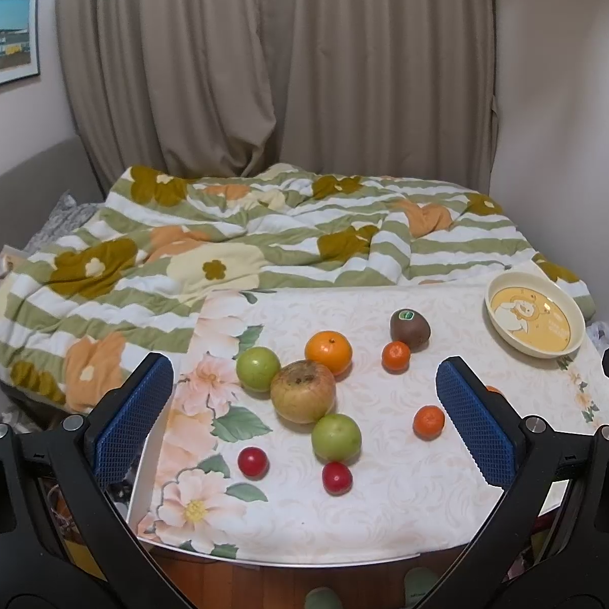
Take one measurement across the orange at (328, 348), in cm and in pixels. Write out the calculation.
True size ≈ 5.7 cm
Endpoints: (310, 338), (351, 362)
Size in the image = √((351 - 310)² + (362 - 338)²) = 48 px
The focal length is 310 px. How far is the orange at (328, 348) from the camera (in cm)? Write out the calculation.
Distance = focal length × true size / size in the image = 310 × 5.7 / 48 = 36.8 cm
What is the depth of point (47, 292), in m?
0.68
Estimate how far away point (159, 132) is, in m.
1.26
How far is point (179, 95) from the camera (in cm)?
118.2
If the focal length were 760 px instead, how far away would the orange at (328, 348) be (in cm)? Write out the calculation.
Distance = focal length × true size / size in the image = 760 × 5.7 / 48 = 90.2 cm
